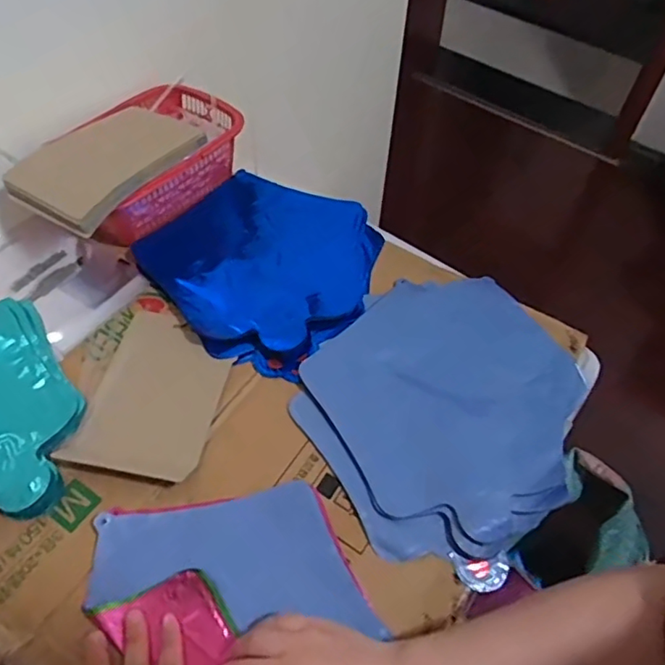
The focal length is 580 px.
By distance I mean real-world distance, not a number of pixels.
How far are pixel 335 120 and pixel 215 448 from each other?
3.709ft

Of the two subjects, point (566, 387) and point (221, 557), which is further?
point (566, 387)

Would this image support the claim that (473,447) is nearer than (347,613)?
No

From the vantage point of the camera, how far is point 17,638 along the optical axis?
0.42m

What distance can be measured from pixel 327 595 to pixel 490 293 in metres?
0.35

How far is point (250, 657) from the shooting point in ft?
1.26

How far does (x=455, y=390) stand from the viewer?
56.0 cm

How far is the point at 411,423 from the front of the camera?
53.2 centimetres

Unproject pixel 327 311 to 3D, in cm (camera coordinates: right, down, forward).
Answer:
(-0.5, -2.1, 59.7)

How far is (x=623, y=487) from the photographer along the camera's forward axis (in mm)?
761

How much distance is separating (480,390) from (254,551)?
0.843 feet

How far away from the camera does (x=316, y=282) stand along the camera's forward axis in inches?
24.60

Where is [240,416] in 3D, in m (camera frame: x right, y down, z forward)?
(-0.084, 0.076, 0.529)

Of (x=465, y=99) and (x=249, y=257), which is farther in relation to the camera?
(x=465, y=99)

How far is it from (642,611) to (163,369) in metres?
0.43

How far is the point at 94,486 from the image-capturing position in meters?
0.49

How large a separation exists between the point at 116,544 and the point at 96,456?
0.260ft

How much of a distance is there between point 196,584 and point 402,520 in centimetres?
16.8

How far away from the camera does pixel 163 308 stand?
0.60 metres

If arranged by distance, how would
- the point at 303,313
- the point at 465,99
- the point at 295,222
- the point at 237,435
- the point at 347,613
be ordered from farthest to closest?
1. the point at 465,99
2. the point at 295,222
3. the point at 303,313
4. the point at 237,435
5. the point at 347,613

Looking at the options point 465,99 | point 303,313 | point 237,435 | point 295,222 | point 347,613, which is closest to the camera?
point 347,613

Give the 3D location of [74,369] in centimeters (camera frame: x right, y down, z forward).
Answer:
(-24.3, 3.4, 54.9)

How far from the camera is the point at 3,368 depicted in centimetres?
54.1
